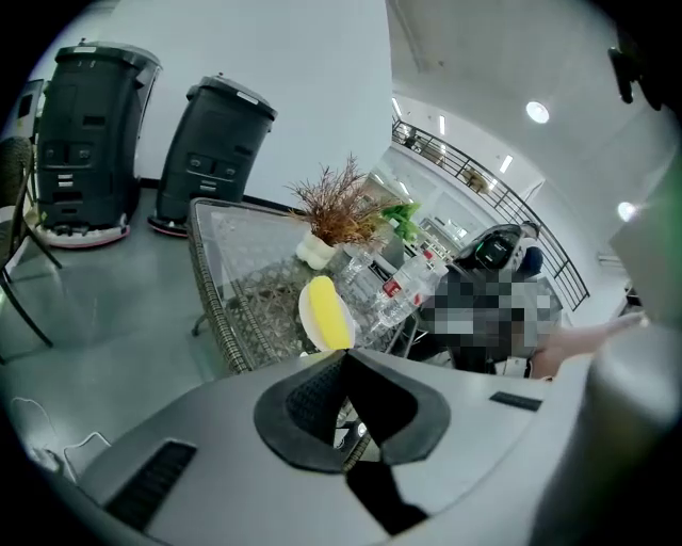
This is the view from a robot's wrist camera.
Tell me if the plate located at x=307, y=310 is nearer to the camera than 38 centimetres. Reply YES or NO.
YES
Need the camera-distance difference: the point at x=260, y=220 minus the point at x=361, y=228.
by 8 centimetres
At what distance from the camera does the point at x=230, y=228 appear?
I'd say 34 centimetres.
